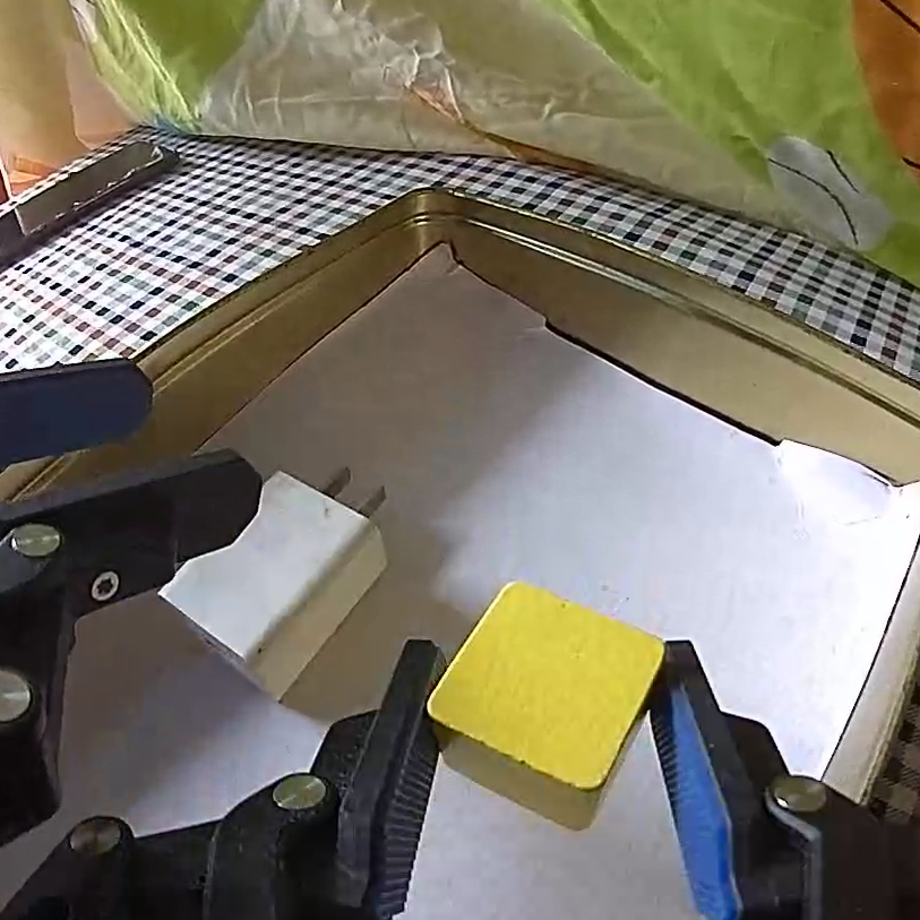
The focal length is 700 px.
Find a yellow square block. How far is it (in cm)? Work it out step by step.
Location: (550, 684)
Edge pixels: (464, 642), (632, 722)
Span in the image = sqrt((632 - 464)**2 + (722 - 642)**2) = 186 px
Real span ~ 2.9 cm
Depth = focal length * real span / span in the image = 700 * 2.9 / 186 = 10.9 cm
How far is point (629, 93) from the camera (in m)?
0.289
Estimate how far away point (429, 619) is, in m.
0.171
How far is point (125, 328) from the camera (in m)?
0.259
